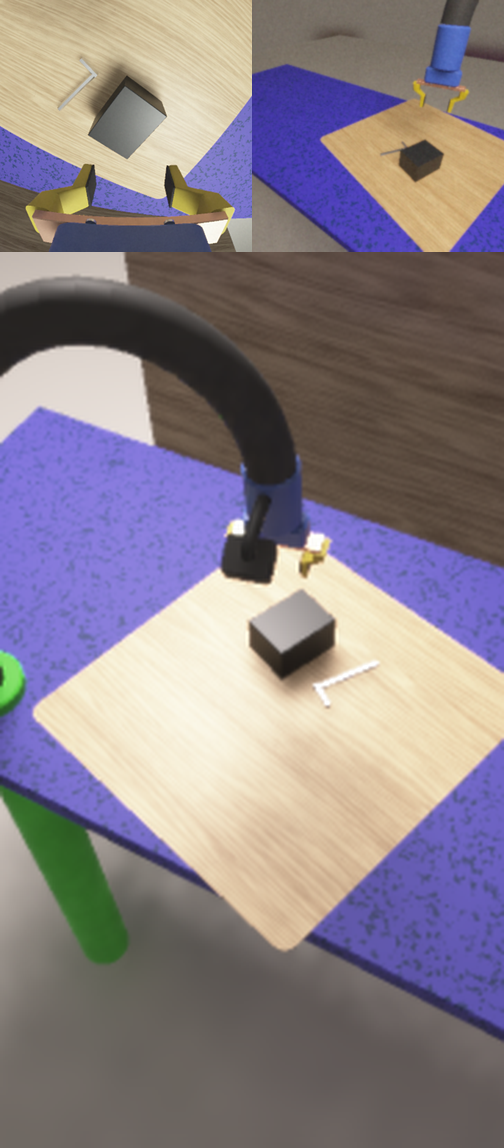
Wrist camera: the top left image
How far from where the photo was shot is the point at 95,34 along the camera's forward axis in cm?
22.9

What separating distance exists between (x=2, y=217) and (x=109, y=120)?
24.28 inches

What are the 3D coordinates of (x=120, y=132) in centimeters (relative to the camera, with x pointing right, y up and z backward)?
(-0.7, -0.8, -23.6)

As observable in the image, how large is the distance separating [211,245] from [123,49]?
2.499 ft

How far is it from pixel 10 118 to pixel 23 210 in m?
0.468

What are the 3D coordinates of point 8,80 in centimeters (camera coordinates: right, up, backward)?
(-19.0, 7.2, -26.1)

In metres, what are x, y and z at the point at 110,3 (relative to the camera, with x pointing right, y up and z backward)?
(-0.023, 0.156, -0.209)

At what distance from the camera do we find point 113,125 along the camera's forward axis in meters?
0.232

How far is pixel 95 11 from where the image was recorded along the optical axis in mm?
215

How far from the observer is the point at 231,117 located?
0.275m

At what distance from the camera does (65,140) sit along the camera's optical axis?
1.009ft

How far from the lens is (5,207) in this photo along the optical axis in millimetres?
569

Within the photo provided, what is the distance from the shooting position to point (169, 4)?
0.675ft

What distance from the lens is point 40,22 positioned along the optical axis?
8.68 inches

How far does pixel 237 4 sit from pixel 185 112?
0.180 meters

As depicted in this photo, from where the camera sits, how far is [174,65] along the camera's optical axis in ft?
0.800

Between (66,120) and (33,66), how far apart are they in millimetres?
98

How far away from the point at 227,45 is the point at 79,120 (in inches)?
9.69
